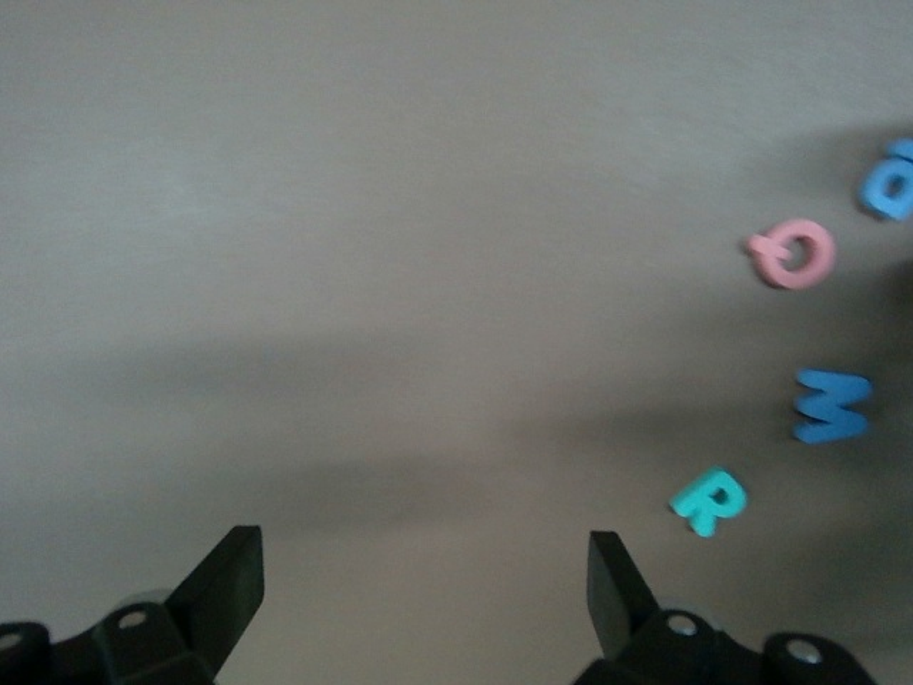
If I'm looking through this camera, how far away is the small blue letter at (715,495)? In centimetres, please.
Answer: Approximately 29.8 cm.
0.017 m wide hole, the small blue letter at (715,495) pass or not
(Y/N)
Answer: N
